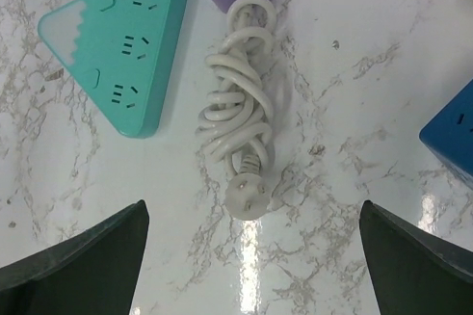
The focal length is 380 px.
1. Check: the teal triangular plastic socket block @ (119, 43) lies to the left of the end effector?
yes
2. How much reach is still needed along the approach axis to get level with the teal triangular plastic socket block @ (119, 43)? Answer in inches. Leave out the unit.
7.8
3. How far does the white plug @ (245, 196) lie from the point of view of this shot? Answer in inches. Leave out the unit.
10.7
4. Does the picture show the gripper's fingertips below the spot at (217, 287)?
no
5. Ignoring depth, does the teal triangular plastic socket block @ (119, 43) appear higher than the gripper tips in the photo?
yes
